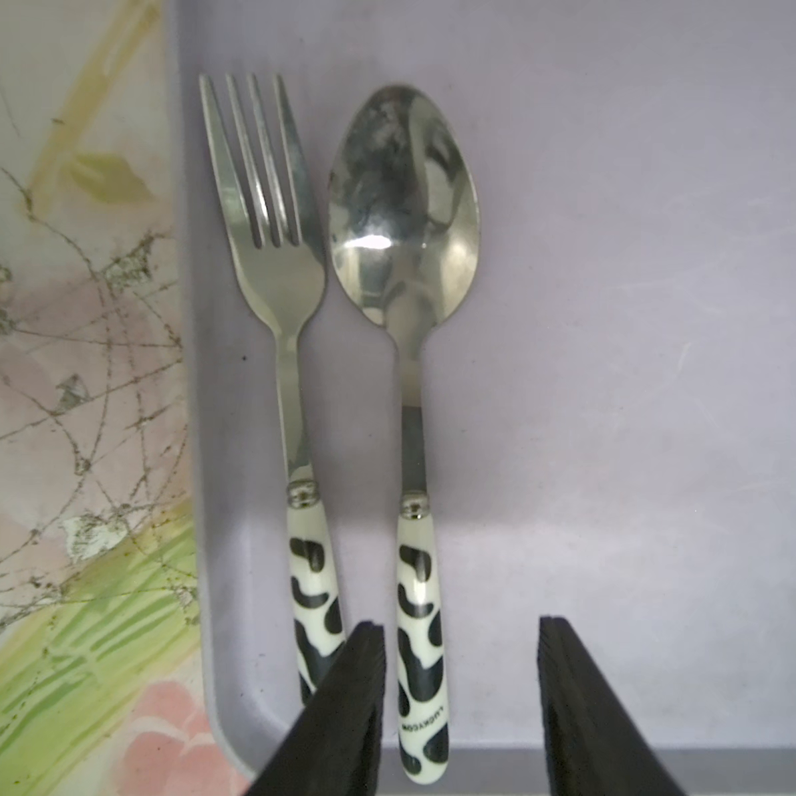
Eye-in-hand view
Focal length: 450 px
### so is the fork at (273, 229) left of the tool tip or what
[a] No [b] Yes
[b] Yes

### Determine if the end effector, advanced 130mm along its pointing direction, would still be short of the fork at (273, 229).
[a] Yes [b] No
[b] No

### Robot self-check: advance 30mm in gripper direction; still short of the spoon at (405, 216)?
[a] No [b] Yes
[b] Yes

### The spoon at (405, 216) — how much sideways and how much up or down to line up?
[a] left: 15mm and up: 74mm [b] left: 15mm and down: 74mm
[a] left: 15mm and up: 74mm

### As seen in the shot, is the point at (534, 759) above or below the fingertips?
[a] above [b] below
[b] below

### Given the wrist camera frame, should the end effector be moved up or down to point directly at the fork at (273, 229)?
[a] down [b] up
[b] up

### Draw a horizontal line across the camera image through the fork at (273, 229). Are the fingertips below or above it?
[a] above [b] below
[b] below

